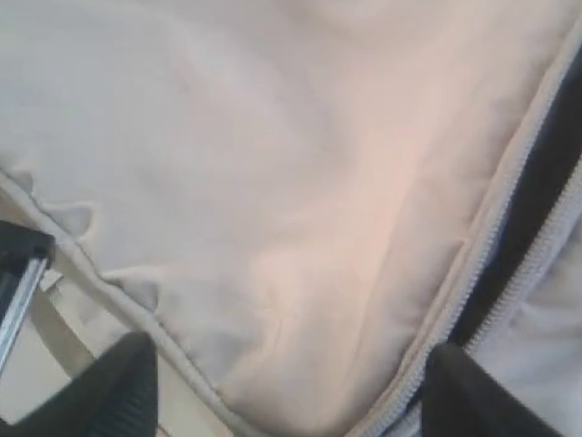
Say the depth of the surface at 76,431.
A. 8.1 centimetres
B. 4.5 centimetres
A
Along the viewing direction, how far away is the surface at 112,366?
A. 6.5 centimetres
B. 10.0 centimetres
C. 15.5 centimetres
B
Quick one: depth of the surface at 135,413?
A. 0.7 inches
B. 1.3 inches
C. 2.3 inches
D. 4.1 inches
D
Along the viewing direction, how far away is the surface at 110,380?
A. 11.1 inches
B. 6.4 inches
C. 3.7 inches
C
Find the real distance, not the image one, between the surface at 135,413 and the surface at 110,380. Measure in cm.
1.2 centimetres
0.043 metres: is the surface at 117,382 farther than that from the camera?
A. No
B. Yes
B
